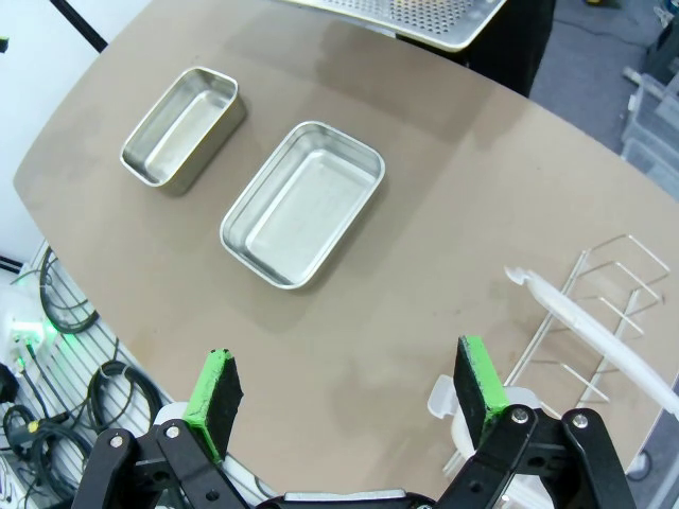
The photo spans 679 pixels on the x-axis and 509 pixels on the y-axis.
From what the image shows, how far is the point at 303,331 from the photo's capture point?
1.430 feet

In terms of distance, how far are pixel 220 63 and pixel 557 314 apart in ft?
1.998

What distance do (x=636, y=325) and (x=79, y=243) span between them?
0.811 meters

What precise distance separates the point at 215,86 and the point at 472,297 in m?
0.475

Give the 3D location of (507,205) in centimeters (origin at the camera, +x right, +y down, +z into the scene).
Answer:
(20.0, -6.8, 42.8)

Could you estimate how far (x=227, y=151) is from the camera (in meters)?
0.516

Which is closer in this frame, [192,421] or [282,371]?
[192,421]

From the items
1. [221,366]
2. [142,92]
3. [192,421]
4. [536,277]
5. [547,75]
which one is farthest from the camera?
[547,75]

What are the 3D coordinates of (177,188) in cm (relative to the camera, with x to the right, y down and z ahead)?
(-22.0, -10.0, 48.7)

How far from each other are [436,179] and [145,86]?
0.541 m

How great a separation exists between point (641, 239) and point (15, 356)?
112.8 cm

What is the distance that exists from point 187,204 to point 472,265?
15.06 inches

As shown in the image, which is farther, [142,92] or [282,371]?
[142,92]

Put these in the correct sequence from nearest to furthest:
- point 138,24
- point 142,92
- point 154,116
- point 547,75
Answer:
point 154,116 → point 142,92 → point 138,24 → point 547,75

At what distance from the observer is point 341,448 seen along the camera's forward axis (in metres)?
0.396

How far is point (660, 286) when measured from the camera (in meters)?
0.366

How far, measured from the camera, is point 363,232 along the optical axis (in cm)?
45.1

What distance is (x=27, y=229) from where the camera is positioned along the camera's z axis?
1.272 metres

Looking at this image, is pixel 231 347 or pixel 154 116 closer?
pixel 231 347

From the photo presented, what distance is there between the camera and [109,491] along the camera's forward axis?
0.066 metres

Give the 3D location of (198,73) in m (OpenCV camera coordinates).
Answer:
(-0.214, -0.286, 0.512)

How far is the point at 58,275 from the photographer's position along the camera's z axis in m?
0.693

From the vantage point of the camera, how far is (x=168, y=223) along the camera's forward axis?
1.661 feet
